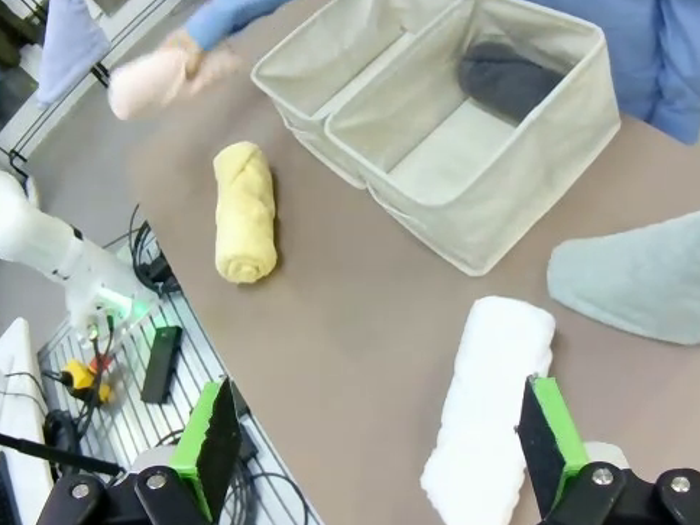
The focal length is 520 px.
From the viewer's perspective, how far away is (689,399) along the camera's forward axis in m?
0.415

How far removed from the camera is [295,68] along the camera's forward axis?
2.549 feet

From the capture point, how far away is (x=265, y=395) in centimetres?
63.7

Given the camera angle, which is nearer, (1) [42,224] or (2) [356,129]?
(2) [356,129]

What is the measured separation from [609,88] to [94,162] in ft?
11.003

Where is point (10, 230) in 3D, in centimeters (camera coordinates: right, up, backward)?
(-57.9, 5.0, -76.6)

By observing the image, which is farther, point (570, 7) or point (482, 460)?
point (570, 7)

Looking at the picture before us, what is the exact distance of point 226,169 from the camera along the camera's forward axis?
75.5 centimetres

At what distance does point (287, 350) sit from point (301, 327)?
0.035m

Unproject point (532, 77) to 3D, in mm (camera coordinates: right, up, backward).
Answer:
(219, 222, -578)

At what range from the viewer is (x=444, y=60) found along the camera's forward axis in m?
0.645

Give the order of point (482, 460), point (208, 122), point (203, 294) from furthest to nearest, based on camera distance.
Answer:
point (208, 122) > point (203, 294) > point (482, 460)

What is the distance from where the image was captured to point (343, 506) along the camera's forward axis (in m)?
0.526

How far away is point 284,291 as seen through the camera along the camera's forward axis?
0.702 metres

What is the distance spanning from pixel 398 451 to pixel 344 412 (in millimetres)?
81

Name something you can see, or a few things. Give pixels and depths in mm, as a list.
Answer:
- white roll (489,417): 433 mm

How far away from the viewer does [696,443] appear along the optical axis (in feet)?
1.290

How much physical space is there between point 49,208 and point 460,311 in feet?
11.324
